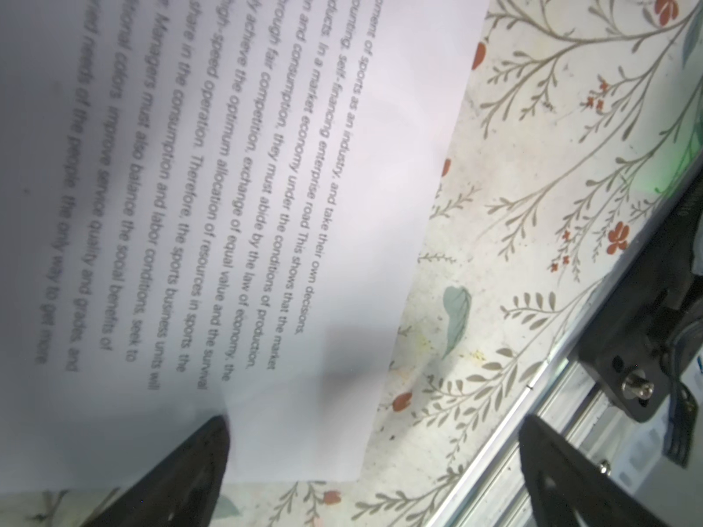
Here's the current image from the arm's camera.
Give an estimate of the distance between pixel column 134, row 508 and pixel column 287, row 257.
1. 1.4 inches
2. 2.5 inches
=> 2.
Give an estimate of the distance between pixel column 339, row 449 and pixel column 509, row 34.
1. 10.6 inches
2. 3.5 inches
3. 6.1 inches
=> 3.
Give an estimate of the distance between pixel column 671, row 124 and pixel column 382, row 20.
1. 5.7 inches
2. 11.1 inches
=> 1.
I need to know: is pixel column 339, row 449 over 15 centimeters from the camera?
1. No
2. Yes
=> 1.
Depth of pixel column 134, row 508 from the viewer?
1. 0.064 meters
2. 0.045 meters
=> 1.
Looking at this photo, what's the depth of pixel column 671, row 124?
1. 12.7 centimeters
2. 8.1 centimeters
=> 1.
